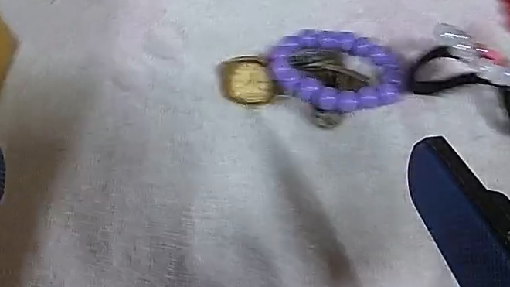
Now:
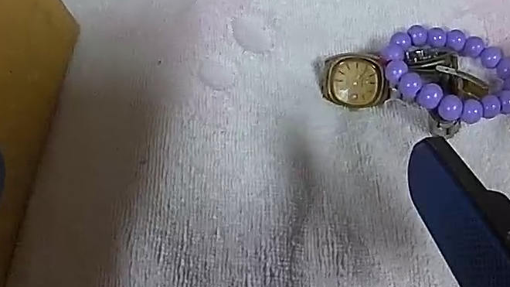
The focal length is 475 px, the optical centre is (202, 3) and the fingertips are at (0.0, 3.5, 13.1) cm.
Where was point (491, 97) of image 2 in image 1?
[368, 89]
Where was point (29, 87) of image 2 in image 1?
out of view
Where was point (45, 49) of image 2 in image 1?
out of view
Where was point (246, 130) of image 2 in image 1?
[150, 123]
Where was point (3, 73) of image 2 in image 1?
out of view
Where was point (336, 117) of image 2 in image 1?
[231, 113]
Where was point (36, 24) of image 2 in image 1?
out of view
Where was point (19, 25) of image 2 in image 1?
out of view
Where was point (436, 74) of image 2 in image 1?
[321, 71]
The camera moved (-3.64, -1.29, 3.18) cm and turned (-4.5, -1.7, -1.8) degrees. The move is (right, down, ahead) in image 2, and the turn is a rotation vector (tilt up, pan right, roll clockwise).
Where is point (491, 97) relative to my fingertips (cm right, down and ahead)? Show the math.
In image 1: (368, 89)
Lens distortion: too large to triangulate
Depth ≈ 15.7 cm
Right of the camera ≈ 11.2 cm
Down from the camera ≈ 3.6 cm
Offset = (right, down, depth) - fingertips = (11.2, 3.6, 15.7) - (0.0, 3.5, 13.1) = (11.2, 0.1, 2.6) cm
Between the fingers? no
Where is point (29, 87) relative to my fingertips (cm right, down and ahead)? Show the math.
In image 1: out of view, so can't triangulate
Depth ≈ 17.9 cm
Right of the camera ≈ -6.9 cm
Down from the camera ≈ 3.4 cm
Offset = (right, down, depth) - fingertips = (-6.9, 3.4, 17.9) - (0.0, 3.5, 13.1) = (-6.9, -0.1, 4.8) cm
Between the fingers? no
